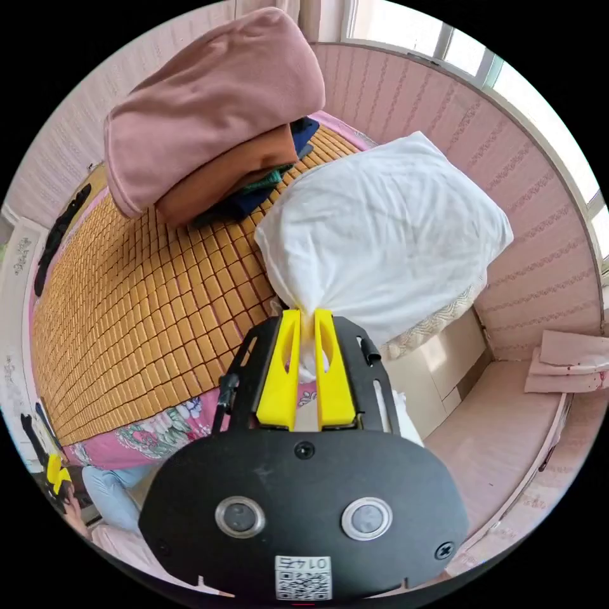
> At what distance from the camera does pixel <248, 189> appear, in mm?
The depth is 271 millimeters.
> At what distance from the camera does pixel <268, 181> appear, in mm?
The depth is 272 millimeters.
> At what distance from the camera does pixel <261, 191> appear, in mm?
The depth is 280 millimeters.
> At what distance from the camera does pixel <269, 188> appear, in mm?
The depth is 282 millimeters.
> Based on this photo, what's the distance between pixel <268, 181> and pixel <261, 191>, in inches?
Approximately 0.9 inches.
